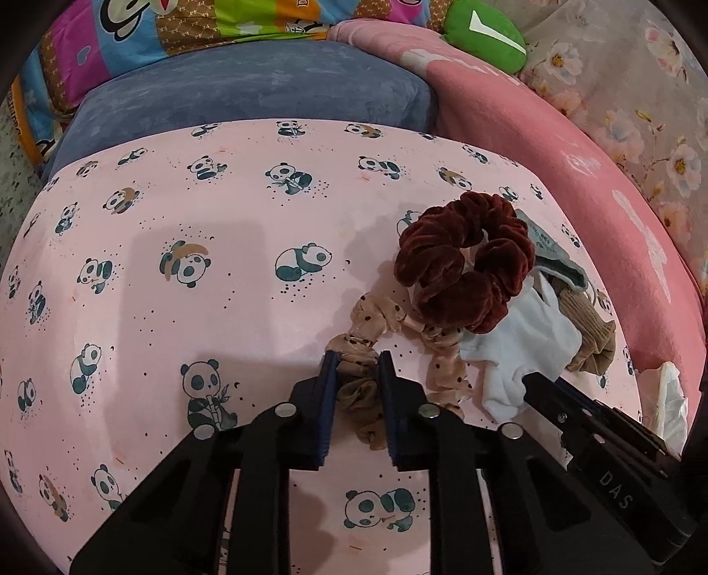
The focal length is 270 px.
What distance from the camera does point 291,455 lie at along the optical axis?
6.4 cm

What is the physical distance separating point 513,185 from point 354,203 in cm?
20.4

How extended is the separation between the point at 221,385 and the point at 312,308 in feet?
0.195

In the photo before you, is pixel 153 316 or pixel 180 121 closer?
pixel 153 316

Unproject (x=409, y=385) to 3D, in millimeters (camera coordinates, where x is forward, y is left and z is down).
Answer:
(94, -18, 35)

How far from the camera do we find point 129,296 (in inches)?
4.47

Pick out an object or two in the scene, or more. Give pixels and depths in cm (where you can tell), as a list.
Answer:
- panda-print sheet (221, 230): 14.6 cm
- maroon velvet scrunchie (465, 256)

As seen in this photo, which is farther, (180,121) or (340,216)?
(180,121)

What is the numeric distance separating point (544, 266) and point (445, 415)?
0.144m

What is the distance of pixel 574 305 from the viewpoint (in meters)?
0.151

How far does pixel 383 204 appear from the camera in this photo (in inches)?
7.20

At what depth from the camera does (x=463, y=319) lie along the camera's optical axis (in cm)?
11.2

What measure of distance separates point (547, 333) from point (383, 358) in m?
0.108

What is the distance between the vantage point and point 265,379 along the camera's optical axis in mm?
114

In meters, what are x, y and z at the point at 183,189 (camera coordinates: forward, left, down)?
(0.156, 0.127, -0.072)

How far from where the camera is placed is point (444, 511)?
0.136 feet

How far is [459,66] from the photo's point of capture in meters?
0.401
